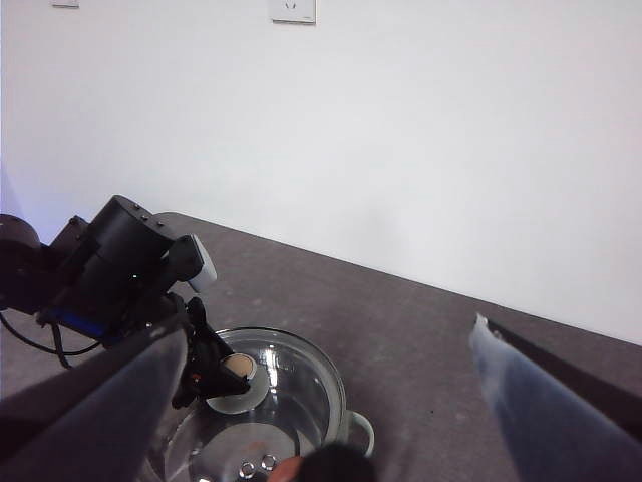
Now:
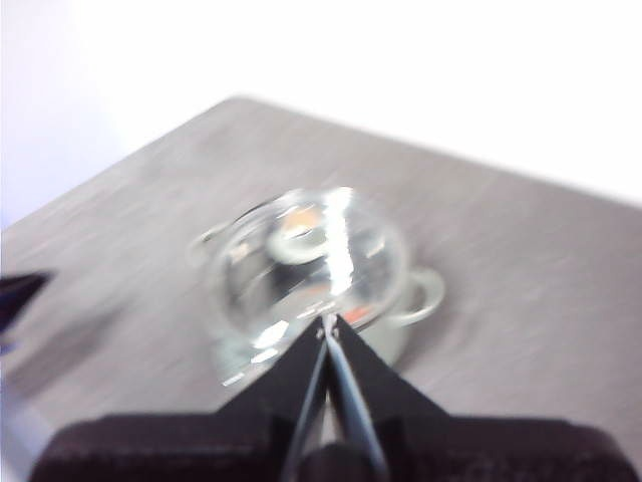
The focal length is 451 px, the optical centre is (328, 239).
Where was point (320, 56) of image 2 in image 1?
[244, 182]
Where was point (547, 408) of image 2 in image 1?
out of view
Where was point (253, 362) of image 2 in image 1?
out of view
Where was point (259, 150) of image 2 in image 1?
hidden
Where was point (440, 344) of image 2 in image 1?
[378, 481]
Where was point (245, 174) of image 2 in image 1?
hidden
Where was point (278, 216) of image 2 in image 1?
hidden
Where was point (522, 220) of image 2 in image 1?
[442, 337]
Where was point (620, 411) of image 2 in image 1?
out of view
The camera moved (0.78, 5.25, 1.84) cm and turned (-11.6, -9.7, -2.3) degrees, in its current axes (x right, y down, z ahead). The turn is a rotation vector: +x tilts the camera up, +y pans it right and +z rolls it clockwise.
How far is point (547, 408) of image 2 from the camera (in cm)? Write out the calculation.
Match in image 1: out of view, so can't triangulate
Depth ≈ 51.2 cm
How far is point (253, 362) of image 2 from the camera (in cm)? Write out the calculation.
Match in image 1: out of view, so can't triangulate
Depth ≈ 45.2 cm
